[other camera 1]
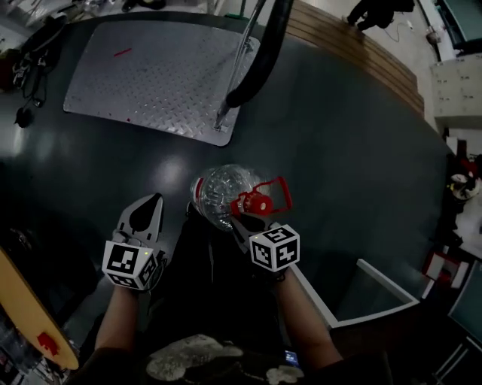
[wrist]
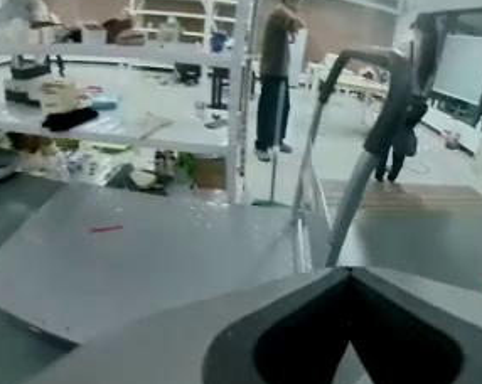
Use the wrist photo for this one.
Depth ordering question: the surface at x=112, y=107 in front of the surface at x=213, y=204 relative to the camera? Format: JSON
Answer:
{"answer": false}
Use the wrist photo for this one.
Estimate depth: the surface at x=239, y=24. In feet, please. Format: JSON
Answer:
{"answer_ft": 3.2}
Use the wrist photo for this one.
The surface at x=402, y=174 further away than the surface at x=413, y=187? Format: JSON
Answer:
{"answer": true}
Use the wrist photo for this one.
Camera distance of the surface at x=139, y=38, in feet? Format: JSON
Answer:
{"answer_ft": 3.7}
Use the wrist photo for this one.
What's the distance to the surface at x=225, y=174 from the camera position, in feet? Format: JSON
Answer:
{"answer_ft": 5.5}
